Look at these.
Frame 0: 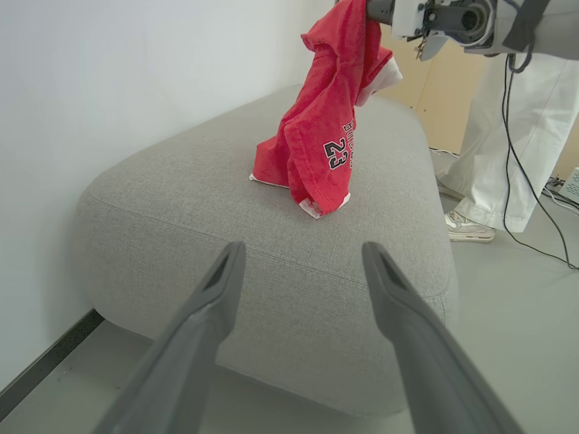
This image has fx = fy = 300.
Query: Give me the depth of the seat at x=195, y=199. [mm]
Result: 398
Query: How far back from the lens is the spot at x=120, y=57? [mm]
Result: 469
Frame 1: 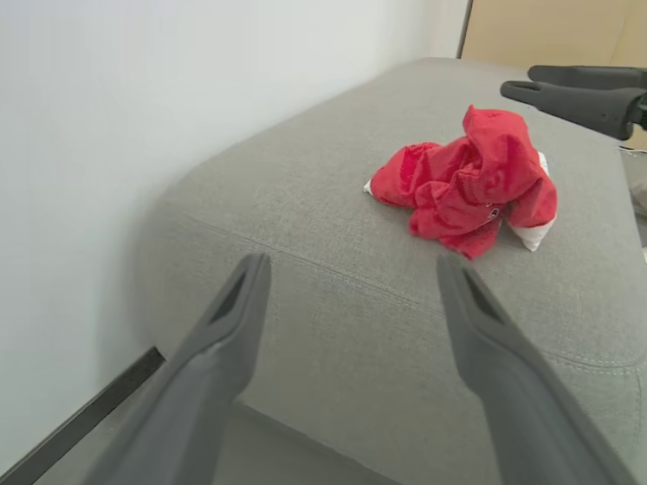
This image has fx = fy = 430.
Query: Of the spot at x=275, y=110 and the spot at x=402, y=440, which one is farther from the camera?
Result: spot at x=275, y=110
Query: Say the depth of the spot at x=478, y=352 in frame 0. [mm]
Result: 668
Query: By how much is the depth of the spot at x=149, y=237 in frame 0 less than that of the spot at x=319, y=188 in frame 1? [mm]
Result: 76
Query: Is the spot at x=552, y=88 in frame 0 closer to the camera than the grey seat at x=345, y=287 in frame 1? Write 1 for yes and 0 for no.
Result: 0
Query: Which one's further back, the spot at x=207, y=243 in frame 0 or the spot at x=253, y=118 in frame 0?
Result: spot at x=253, y=118 in frame 0
